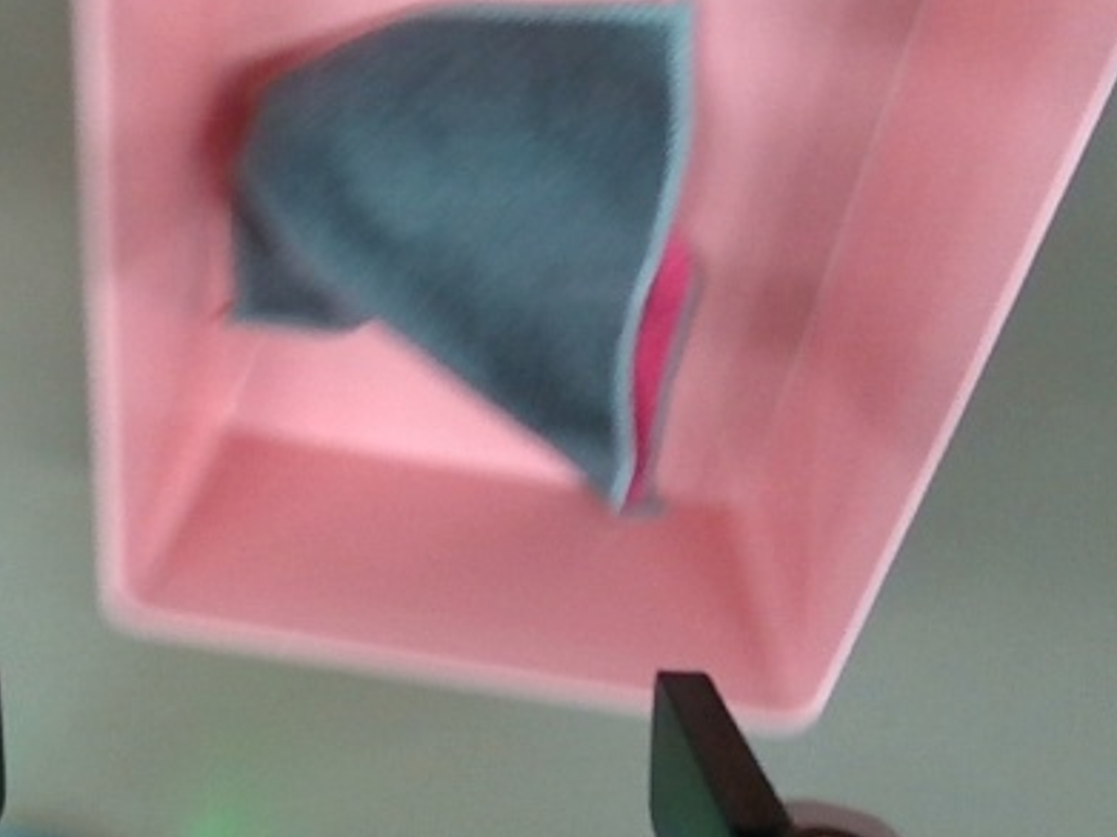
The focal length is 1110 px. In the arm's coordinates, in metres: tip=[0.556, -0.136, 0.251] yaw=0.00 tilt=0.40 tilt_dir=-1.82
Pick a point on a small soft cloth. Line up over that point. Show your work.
Small soft cloth: pixel (458, 181)
Spot straight below the gripper: (442, 150)
Error right in the image: about 0.005 m
Error up in the image: about -0.010 m
Image right, in the arm's axes = (cos(yaw), sin(yaw)) = (cos(0.00), sin(0.00)) = (1.000, 0.000)
Image up, in the arm's axes = (-sin(yaw), cos(yaw)) = (0.000, 1.000)
Move = error right * image right + error up * image up = 0.005 * (1.000, 0.000) + (-0.010) * (0.000, 1.000) = (0.005, -0.010) m
Target = tip + move = (0.556, -0.136) + (0.005, -0.010) = (0.561, -0.146) m
Length of the move = sqrt(0.005^2 + (-0.010)^2) = 0.011 m
Lined up already (within 0.02 m)? 0.011 < 0.02, so yes
